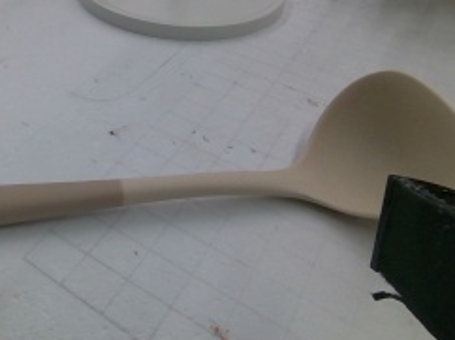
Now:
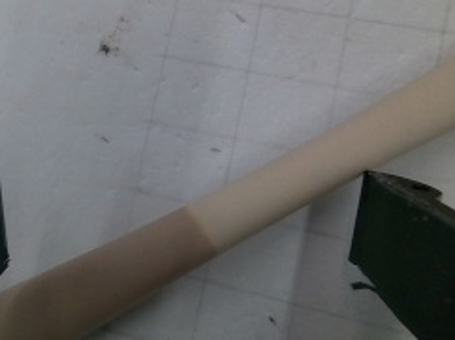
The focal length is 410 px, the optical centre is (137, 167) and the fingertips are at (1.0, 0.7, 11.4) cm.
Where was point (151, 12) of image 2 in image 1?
[137, 128]
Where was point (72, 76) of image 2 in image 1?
[92, 136]
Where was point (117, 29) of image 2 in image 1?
[120, 128]
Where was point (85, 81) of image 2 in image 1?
[96, 140]
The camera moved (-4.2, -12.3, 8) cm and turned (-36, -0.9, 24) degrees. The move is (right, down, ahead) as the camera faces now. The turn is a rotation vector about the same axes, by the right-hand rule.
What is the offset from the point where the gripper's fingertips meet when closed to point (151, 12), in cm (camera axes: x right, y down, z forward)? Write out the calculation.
Match in image 1: (137, 128)
Lens distortion: small
With the camera's turn undone = (137, 128) rotated by (36, 0.9, -24) degrees = (57, -181)
Disparity in y = -181 - 12 = -193 px
Pixels from centre = -181 - 167 = -348 px
Depth = (focal length * move down - pixels from centre * move ahead) / disparity = (410 * (-12.3) - (-348) * 8) / (-193) = (-5043 - (-2784)) / (-193) = -2259 / (-193) = 11.7 cm
Right of the camera = (x - centre x) * depth / focal length = (151 - 137) * 11.7 / 410 = 0.4 cm
Down from the camera = (y - centre y) * depth / focal length = (12 - 167) * 11.7 / 410 = -4.4 cm
From the fingertips = (right, down, depth) - fingertips = (0.4, -4.4, 11.7) - (1.0, 0.7, 11.4) = (-0.6, -5.1, 0.3) cm
Between the fingers? no
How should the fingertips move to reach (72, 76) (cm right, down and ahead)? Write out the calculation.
Match in image 1: (92, 136)
Lens distortion: small
With the camera's turn undone = (92, 136) rotated by (36, 0.9, -24) degrees = (11, -140)
Disparity in y = -140 - 76 = -216 px
Pixels from centre = -140 - 167 = -307 px
Depth = (focal length * move down - pixels from centre * move ahead) / disparity = (410 * (-12.3) - (-307) * 8) / (-216) = (-5043 - (-2456)) / (-216) = -2587 / (-216) = 12.0 cm
Right of the camera = (x - centre x) * depth / focal length = (72 - 137) * 12.0 / 410 = -1.9 cm
Down from the camera = (y - centre y) * depth / focal length = (76 - 167) * 12.0 / 410 = -2.7 cm
From the fingertips = (right, down, depth) - fingertips = (-1.9, -2.7, 12.0) - (1.0, 0.7, 11.4) = (-2.9, -3.4, 0.6) cm
Between the fingers? no
